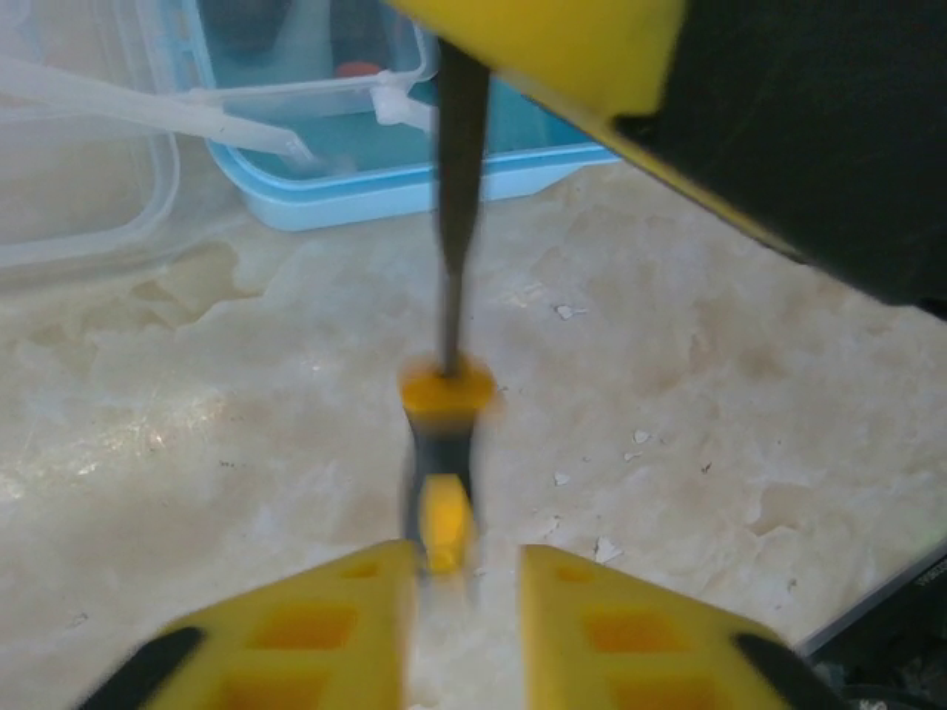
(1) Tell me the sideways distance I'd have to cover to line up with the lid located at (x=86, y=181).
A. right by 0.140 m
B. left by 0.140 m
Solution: B
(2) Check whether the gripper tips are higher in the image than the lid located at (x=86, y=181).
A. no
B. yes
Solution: A
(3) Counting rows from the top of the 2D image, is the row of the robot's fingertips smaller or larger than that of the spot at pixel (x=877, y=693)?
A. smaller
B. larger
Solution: A
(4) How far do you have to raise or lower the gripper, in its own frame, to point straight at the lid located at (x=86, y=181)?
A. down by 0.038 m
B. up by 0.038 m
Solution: B
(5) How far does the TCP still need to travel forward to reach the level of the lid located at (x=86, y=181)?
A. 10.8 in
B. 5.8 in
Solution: B
